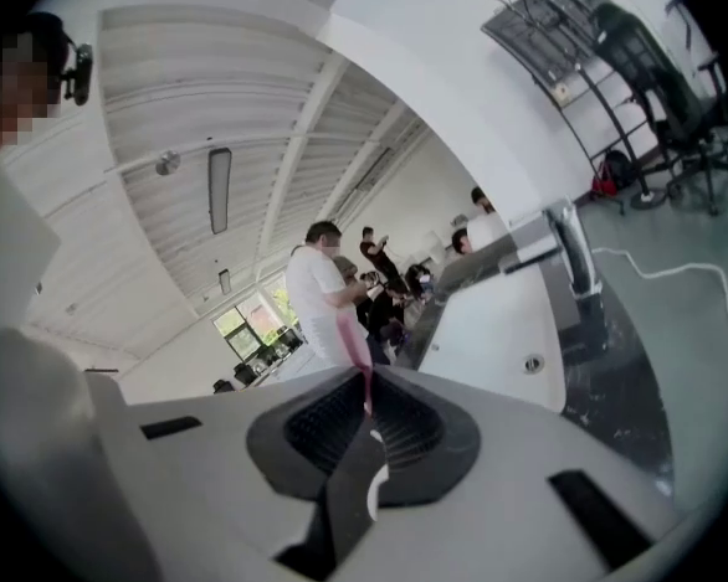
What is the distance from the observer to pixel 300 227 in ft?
15.081

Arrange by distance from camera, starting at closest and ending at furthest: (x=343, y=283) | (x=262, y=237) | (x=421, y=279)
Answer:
1. (x=343, y=283)
2. (x=421, y=279)
3. (x=262, y=237)

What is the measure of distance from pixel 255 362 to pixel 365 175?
216.17 inches

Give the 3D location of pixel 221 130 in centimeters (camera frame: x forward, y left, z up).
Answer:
(115.9, 138.5, 150.0)

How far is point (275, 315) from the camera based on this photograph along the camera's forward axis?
503.9 cm

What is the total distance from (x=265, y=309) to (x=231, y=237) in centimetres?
270.1

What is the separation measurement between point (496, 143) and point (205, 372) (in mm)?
6151

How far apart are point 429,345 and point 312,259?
84.8cm

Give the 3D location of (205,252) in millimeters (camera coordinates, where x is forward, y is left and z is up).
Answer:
(2556, 2665, 598)

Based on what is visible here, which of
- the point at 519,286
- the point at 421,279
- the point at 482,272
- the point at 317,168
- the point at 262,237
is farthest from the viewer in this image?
the point at 262,237

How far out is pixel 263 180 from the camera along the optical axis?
2.247m

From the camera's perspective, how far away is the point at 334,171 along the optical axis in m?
3.370

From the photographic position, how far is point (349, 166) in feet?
11.453

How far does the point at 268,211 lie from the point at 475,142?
10.629 feet

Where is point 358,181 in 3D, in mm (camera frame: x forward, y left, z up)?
(4156, 147, 2690)

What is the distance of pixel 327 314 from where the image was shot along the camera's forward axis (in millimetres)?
1114

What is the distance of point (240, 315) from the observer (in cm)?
470.2

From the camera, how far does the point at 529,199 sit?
703 millimetres

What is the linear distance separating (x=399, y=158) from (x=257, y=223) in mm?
3623

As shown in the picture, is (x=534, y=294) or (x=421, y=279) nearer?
(x=534, y=294)

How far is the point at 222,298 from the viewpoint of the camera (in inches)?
172.04

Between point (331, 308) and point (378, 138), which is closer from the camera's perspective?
point (331, 308)

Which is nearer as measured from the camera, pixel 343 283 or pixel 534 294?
pixel 534 294
